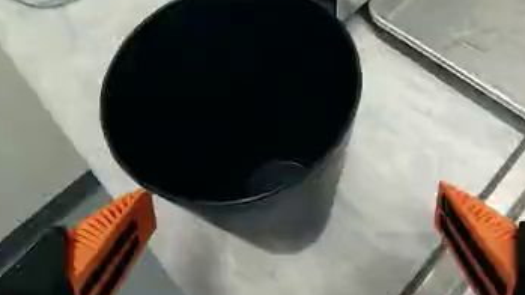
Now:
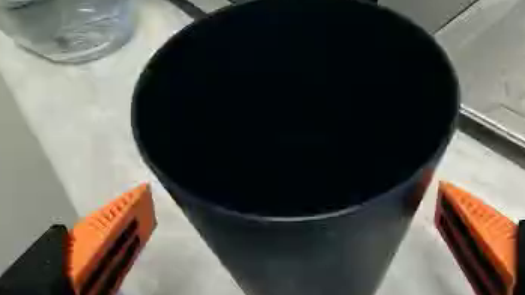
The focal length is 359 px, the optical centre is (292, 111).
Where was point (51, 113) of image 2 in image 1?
[39, 60]
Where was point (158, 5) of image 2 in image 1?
out of view
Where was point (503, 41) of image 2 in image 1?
out of view
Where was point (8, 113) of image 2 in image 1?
out of view
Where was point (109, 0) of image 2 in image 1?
out of view
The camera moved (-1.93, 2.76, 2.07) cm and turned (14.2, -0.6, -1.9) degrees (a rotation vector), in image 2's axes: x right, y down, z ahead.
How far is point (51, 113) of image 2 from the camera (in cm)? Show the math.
Match in image 1: (39, 60)
Lens distortion: small
Without the rotation = (39, 60) rotated by (-14.2, 0.6, 1.9) degrees = (47, 141)
Shift in y = 141 − 113 = 28 px
Pixels from centre = 141 − 111 = 30 px
Depth = (focal length × move down − pixels from centre × move ahead) ÷ shift = (359 × 2.76 − 30 × 2.07) ÷ 28 = (990.84 − 62.1) ÷ 28 = 928.74 ÷ 28 = 33.2 cm
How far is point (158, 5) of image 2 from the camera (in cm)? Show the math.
Match in image 1: out of view, so can't triangulate
Estimated depth ≈ 46.0 cm
